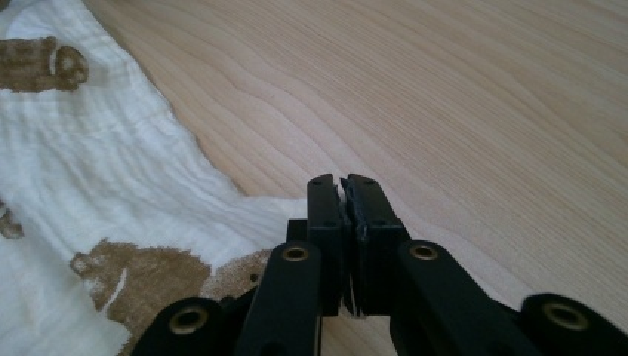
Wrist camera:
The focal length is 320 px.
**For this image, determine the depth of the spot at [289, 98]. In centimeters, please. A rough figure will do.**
19

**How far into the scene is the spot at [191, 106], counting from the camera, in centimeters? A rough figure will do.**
19

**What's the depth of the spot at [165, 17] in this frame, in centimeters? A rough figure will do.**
24

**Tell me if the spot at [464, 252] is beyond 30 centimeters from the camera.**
No

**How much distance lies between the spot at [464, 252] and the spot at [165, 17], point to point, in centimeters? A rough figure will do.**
25

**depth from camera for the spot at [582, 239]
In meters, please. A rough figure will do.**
0.14

